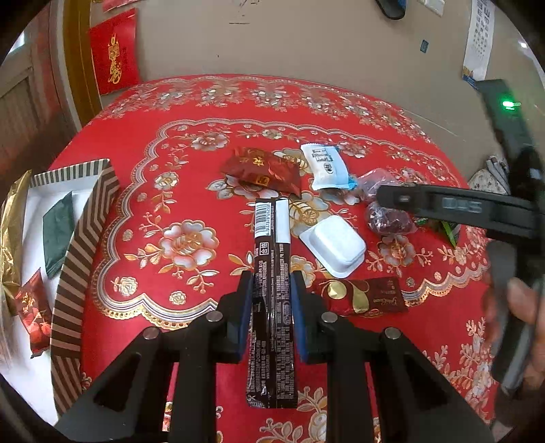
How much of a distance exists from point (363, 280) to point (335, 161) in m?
0.128

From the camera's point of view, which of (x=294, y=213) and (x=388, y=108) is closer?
(x=294, y=213)

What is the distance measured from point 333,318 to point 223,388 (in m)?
0.089

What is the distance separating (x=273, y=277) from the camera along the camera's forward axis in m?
0.118

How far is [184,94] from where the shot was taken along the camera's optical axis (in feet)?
1.112

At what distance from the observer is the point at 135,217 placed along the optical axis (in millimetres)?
164

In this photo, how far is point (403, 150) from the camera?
31.7 centimetres

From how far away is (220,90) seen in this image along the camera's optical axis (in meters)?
0.358

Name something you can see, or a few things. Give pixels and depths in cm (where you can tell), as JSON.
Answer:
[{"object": "striped box", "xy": [85, 245]}, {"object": "long chocolate bar", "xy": [272, 296], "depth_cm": 11.0}]

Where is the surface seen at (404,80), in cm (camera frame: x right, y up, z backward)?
(43.4, 46.8, -45.0)

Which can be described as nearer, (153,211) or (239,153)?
(153,211)

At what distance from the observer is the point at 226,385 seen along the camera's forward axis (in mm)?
102

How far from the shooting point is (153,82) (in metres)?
0.404

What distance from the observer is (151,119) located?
27.1 cm

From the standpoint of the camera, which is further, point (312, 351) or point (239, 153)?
point (239, 153)

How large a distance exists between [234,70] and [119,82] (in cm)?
35.4

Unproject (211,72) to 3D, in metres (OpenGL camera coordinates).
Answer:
(-0.160, 0.415, -0.444)

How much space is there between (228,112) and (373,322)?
33.5 cm
